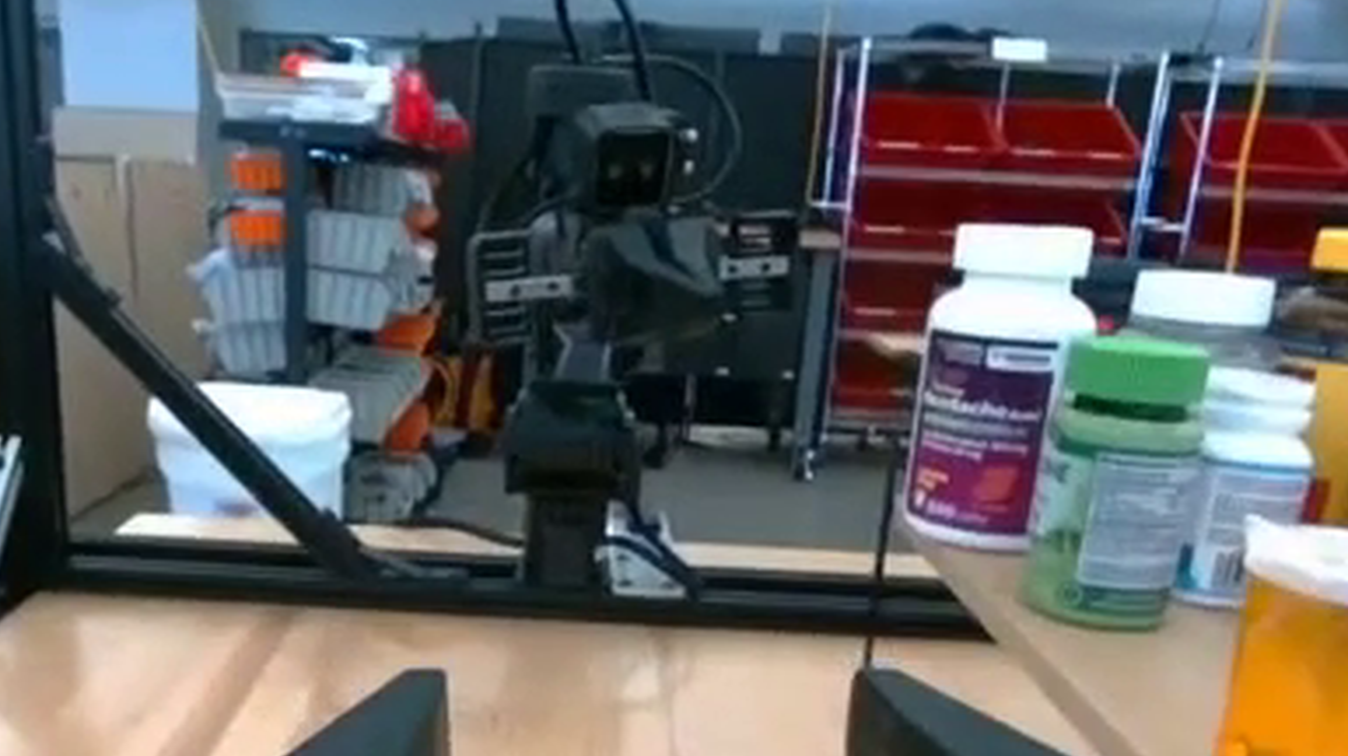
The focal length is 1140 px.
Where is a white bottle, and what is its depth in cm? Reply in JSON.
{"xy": [1258, 460], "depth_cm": 39.4}
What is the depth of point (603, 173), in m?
0.592
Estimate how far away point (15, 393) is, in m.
0.727
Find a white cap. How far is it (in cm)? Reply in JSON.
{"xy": [1213, 299], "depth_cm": 43.9}
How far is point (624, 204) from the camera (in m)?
0.603
